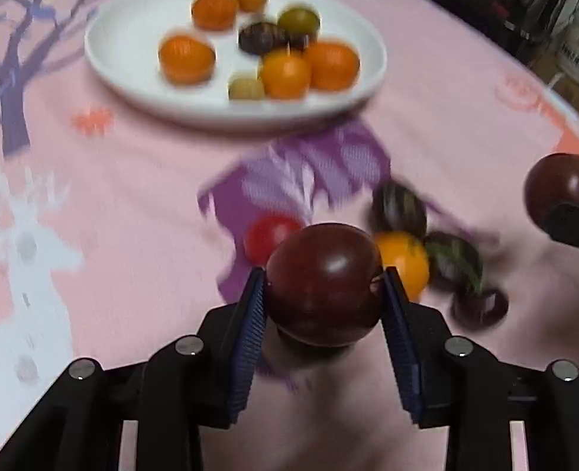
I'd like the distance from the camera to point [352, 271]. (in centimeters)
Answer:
That's 10.2 cm.
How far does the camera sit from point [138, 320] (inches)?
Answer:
That's 6.2 in.
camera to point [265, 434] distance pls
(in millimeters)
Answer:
Depth: 140 mm.
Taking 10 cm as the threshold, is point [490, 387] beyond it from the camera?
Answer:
No
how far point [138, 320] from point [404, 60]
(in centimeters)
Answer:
Best guess: 33.5 cm.
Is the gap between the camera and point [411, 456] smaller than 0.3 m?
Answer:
Yes
